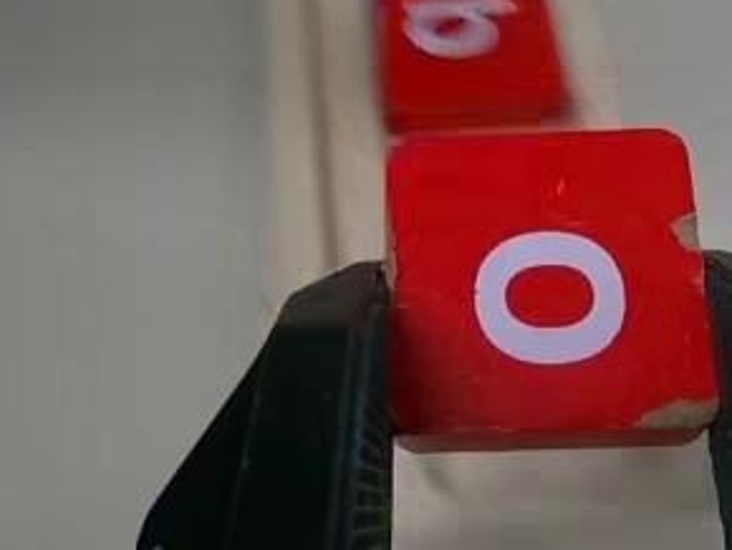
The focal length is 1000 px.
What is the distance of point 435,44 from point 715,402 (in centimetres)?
9.6

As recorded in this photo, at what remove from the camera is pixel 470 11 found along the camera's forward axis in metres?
0.17

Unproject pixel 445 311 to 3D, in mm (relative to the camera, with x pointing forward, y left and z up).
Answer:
(93, -8, -3)

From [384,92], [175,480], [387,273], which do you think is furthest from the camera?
[384,92]

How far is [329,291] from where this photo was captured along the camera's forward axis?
9.3 cm

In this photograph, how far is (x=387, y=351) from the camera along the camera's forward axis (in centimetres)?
9.2

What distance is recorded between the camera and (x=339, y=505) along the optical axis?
6.6cm

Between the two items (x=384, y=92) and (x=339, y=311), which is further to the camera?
(x=384, y=92)

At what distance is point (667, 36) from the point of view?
6.86 inches

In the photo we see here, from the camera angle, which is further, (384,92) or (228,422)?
(384,92)

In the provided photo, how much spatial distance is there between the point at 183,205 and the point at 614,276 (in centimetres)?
9.0

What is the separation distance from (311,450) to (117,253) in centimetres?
9.9

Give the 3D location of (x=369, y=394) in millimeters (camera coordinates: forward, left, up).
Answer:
(78, 0, -9)

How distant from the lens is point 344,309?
0.09 metres

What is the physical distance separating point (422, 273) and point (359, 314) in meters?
0.01

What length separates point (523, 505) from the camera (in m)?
0.12

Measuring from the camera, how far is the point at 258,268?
0.16 m

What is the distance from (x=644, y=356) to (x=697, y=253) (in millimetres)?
12

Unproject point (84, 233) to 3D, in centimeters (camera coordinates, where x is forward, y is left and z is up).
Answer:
(16.3, 4.5, 0.7)

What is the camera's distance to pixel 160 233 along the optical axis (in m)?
0.16

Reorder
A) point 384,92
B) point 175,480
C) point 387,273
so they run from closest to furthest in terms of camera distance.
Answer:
point 175,480 → point 387,273 → point 384,92
